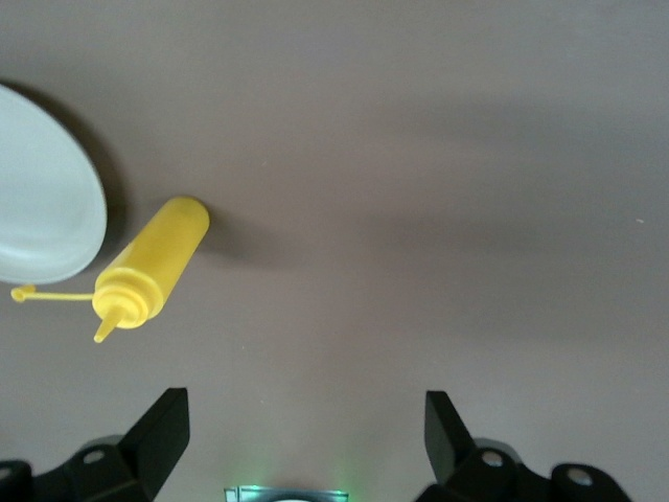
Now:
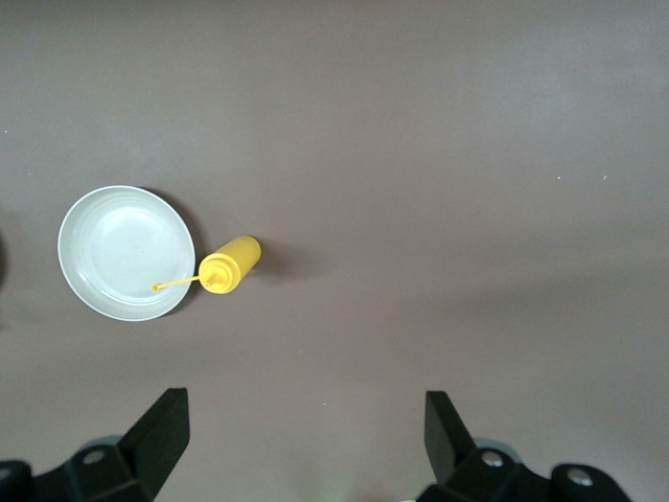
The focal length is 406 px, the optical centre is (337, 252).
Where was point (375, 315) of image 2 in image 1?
[348, 327]
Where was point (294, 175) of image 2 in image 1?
[279, 124]
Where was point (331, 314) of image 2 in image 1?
[292, 315]
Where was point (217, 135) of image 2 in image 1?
[160, 22]
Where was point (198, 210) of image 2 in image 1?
[116, 140]
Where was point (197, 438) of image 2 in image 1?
[99, 407]
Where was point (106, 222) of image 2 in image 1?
out of view
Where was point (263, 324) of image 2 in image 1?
[199, 309]
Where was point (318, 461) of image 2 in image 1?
[242, 448]
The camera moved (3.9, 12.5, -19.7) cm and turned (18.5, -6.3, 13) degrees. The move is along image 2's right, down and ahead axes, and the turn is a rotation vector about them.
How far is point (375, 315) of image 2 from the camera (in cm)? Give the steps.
Match in image 1: (348, 327)
Lens distortion: small
Corrected for the turn = (348, 327) rotated by (-18.5, 6.3, -13) degrees = (432, 467)
Disparity in y = 467 − 315 = 152 px
Pixels from centre = 467 − 252 = 215 px
Depth = (focal length × move down − pixels from centre × move ahead) / disparity = (406 × 12.5 − 215 × (-19.7)) / 152 = (5075 − (-4235.5)) / 152 = 9310.5 / 152 = 61.3 cm
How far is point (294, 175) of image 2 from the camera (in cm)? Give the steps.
Match in image 1: (279, 124)
Lens distortion: small
Corrected for the turn = (279, 124) rotated by (-18.5, 6.3, -13) degrees = (314, 269)
Disparity in y = 269 − 175 = 94 px
Pixels from centre = 269 − 252 = 17 px
Depth = (focal length × move down − pixels from centre × move ahead) / disparity = (406 × 12.5 − 17 × (-19.7)) / 94 = (5075 − (-334.9)) / 94 = 5409.9 / 94 = 57.6 cm
